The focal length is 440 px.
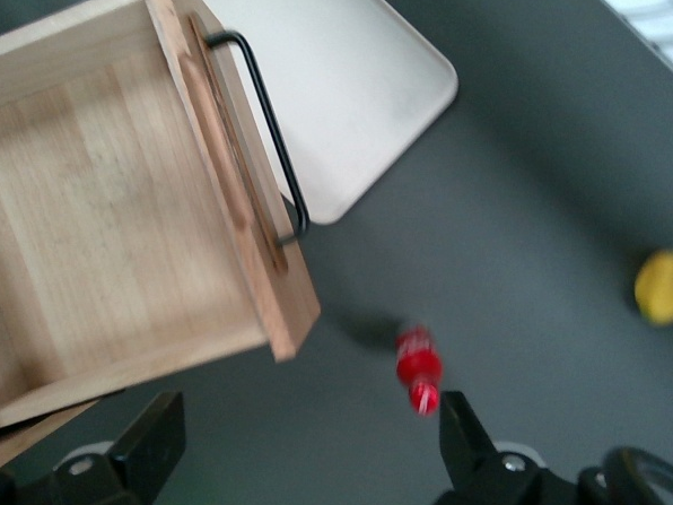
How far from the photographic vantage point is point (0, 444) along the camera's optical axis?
1.101ft

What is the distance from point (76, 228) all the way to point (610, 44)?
636 mm

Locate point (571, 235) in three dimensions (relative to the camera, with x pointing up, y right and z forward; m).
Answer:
(0.022, 0.305, 0.561)

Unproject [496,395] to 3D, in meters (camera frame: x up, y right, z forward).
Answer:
(-0.197, 0.219, 0.597)

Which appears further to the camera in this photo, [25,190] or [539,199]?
[539,199]

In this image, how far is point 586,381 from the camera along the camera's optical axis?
1.905ft

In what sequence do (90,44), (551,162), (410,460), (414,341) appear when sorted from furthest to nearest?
(410,460)
(551,162)
(414,341)
(90,44)

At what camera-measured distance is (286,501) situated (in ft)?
2.135

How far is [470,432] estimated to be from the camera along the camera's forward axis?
0.111 m

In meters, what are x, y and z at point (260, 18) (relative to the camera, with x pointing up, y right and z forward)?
(0.311, -0.101, 0.572)

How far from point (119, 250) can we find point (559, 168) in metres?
0.520

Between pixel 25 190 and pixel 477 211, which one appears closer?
pixel 25 190

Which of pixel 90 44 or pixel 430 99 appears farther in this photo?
pixel 430 99

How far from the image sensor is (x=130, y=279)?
0.393 m

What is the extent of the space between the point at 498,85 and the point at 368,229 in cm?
24.8

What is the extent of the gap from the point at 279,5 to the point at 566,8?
0.362 meters

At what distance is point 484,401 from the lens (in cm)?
59.9

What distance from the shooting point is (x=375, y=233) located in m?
0.590

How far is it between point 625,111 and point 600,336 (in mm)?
289

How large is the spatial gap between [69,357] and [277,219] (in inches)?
9.79

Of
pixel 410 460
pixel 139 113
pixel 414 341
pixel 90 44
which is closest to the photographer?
pixel 90 44

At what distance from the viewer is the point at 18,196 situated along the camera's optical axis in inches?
15.53

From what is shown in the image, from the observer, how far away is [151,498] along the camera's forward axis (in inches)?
4.57
